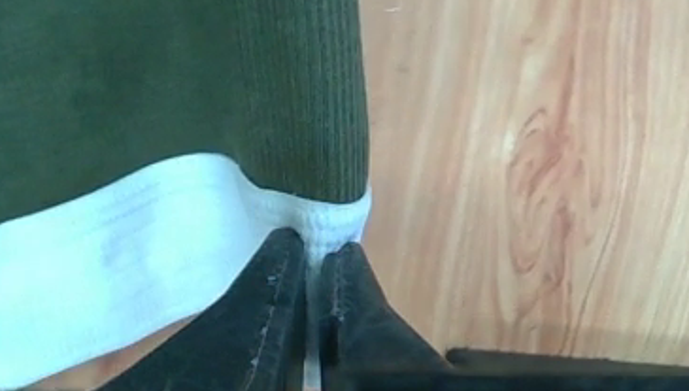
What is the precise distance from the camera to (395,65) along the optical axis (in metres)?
0.198

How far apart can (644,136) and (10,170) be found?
0.174m

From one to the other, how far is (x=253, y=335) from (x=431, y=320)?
0.129 m

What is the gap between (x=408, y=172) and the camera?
8.17 inches

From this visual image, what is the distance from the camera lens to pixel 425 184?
8.29 inches

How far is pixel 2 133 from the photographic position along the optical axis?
15.4 centimetres

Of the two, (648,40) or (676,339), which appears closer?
(648,40)

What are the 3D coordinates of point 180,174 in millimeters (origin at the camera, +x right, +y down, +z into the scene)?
(-34, -4, 167)

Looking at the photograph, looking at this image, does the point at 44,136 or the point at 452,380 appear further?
the point at 44,136

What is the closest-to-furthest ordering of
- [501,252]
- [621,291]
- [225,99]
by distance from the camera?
[225,99], [501,252], [621,291]

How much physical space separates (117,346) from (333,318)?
0.089m

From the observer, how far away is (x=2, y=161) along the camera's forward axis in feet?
0.511

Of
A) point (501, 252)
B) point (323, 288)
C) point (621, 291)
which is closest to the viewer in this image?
point (323, 288)

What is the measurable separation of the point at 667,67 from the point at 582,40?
0.033m

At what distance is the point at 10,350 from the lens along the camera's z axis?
6.68 inches

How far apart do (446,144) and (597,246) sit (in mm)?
64

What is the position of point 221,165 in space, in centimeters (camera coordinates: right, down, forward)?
(-2.5, -0.6, 16.6)

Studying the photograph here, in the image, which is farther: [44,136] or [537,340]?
[537,340]

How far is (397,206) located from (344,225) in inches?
2.72

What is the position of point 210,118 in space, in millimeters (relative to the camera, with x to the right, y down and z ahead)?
(-26, -15, 161)

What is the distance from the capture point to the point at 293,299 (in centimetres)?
11.4

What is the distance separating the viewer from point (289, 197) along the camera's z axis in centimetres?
14.2

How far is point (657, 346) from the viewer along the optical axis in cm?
26.2
